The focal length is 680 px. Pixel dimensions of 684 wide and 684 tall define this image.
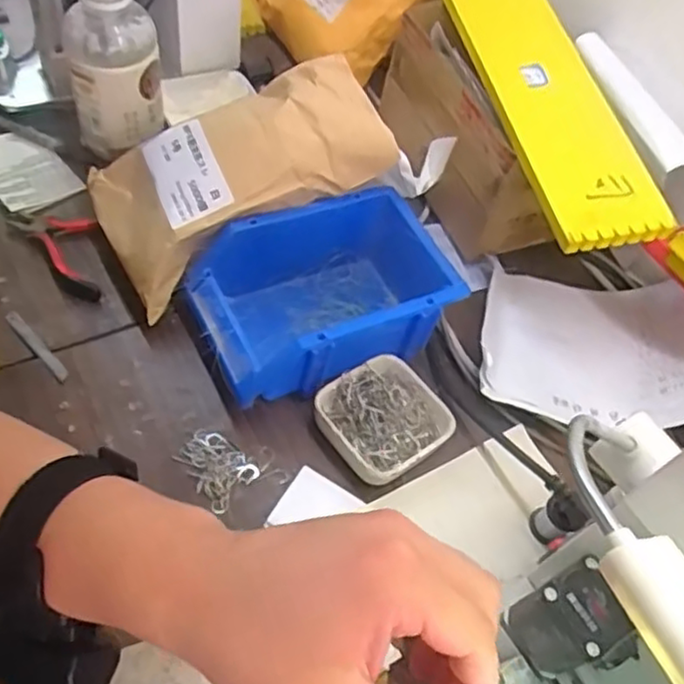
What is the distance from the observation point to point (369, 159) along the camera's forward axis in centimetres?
52.9

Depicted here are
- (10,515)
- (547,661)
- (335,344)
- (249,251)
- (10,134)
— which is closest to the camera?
(10,515)

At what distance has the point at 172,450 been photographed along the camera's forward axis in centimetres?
47.3

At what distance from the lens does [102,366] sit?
1.659 feet

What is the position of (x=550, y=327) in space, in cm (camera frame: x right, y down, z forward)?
(17.3, -1.2, 57.7)

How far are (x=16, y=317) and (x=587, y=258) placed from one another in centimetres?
49.1

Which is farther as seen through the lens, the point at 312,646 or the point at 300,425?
the point at 300,425

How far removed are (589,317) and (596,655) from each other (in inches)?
12.68

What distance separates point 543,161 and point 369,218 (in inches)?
5.34

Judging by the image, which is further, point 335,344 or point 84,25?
point 84,25

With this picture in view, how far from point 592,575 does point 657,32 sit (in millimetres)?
453

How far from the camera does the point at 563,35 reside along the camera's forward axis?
0.573 metres

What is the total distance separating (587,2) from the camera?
2.026 ft

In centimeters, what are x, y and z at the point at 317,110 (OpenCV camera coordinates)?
(-1.8, -16.8, 50.6)

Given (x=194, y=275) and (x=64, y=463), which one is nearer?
(x=64, y=463)

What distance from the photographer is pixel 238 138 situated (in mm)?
514

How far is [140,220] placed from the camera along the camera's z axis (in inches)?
20.46

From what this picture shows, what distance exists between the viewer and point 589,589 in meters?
0.351

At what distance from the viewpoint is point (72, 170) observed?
61.9 centimetres

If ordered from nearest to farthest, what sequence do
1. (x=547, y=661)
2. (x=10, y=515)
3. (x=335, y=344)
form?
1. (x=10, y=515)
2. (x=547, y=661)
3. (x=335, y=344)

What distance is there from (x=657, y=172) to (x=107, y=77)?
1.442 ft

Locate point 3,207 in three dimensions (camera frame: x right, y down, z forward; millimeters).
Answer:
(-290, -115, 582)

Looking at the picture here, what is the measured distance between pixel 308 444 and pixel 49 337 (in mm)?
216
